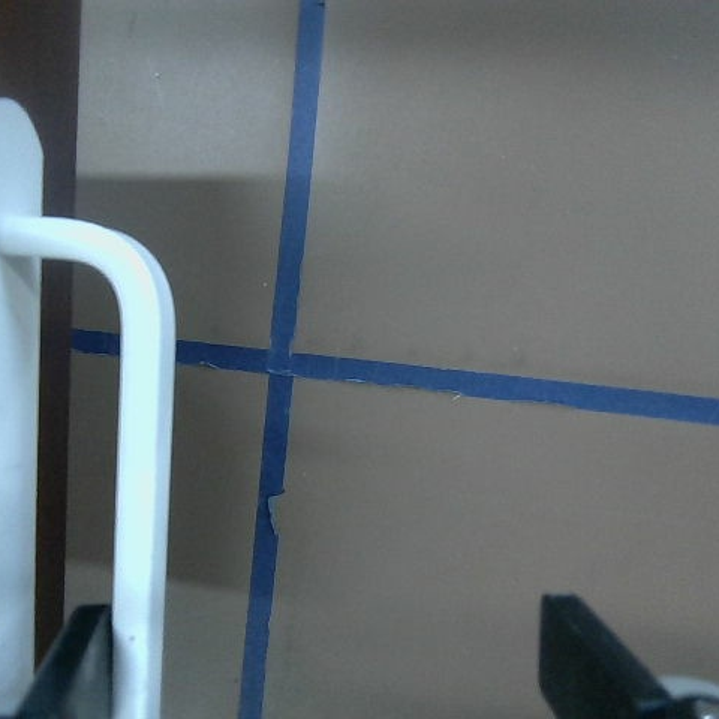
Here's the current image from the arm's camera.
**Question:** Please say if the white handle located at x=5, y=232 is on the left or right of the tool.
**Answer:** Left.

